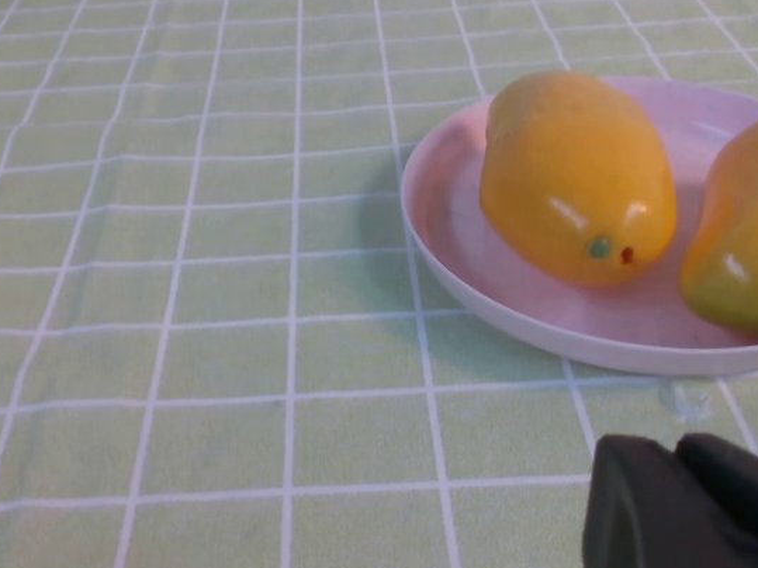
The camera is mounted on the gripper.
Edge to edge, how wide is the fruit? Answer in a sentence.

In reality, the fruit is 6.7 centimeters wide.

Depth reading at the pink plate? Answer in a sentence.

Looking through the camera, the pink plate is about 35.5 centimeters away.

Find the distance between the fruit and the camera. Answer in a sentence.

The estimated depth of the fruit from the camera is 28.9 centimeters.

